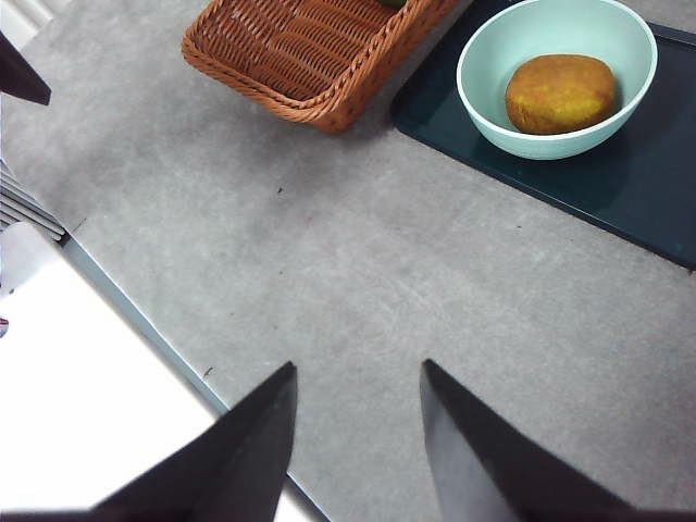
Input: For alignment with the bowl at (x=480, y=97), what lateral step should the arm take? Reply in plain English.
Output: The side offset from the fingertips to the bowl works out to 8.8 centimetres to the right.
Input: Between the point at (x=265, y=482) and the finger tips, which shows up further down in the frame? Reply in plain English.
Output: In the frame, the point at (x=265, y=482) appears further down.
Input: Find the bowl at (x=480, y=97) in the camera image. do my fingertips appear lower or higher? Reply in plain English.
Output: The fingertips are lower in the camera image.
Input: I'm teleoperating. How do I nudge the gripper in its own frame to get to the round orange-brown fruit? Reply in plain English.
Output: To land the fingertips on the round orange-brown fruit, translate the gripper 13.3 centimetres to the right, 5.7 centimetres up and 23.5 centimetres forward.
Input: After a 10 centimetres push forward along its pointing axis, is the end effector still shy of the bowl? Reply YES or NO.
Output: YES
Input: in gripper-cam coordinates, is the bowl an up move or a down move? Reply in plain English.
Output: In the wrist camera image, pointing straight at the bowl requires the gripper to move up.
